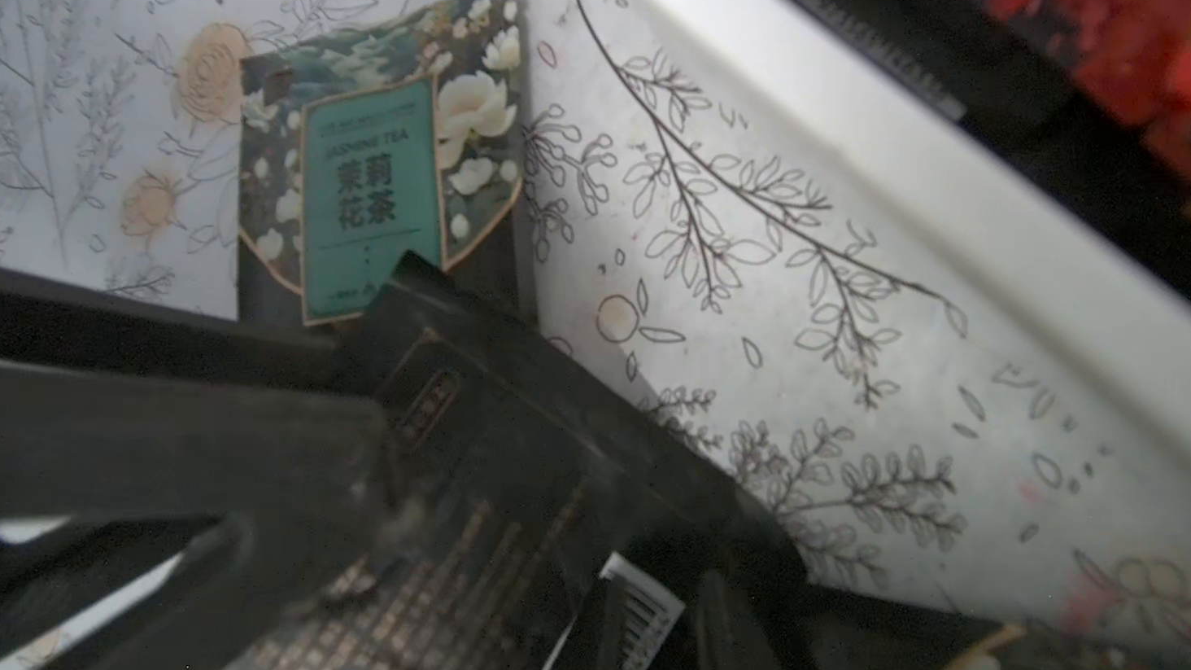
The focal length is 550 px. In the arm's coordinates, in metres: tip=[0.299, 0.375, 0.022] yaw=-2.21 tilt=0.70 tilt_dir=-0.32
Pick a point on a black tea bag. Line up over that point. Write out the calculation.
Black tea bag: at (481, 507)
Spot straight below the gripper: (665, 606)
Offset right in the picture ≈ -0.032 m
Offset up in the picture ≈ 0.015 m
Picture right, in the arm's axes = (cos(yaw), sin(yaw)) = (cos(-2.21), sin(-2.21)) = (-0.597, -0.803)
Picture up, in the arm's axes = (-sin(yaw), cos(yaw)) = (0.803, -0.597)
Move = offset right · picture right + offset up · picture up = -0.032 · (-0.597, -0.803) + 0.015 · (0.803, -0.597) = (0.031, 0.017) m
Goal = tip + move = (0.299, 0.375) + (0.031, 0.017) = (0.330, 0.392) m
Length of the move = √(0.031² + 0.017²) = 0.035 m
Lined up to begin with (within 0.02 m)? 0.035 ≥ 0.02, so no
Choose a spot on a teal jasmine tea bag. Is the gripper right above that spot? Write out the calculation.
Teal jasmine tea bag: at (386, 177)
Spot straight below the gripper: (665, 606)
Offset right in the picture ≈ -0.065 m
Offset up in the picture ≈ 0.079 m
Picture right, in the arm's axes = (cos(yaw), sin(yaw)) = (cos(-2.21), sin(-2.21)) = (-0.597, -0.803)
Picture up, in the arm's axes = (-sin(yaw), cos(yaw)) = (0.803, -0.597)
Move = offset right · picture right + offset up · picture up = -0.065 · (-0.597, -0.803) + 0.079 · (0.803, -0.597) = (0.102, 0.005) m
Goal = tip + move = (0.299, 0.375) + (0.102, 0.005) = (0.401, 0.380) m
Length of the move = √(0.102² + 0.005²) = 0.102 m
Lined up (within 0.02 m)? 0.102 ≥ 0.02, so no
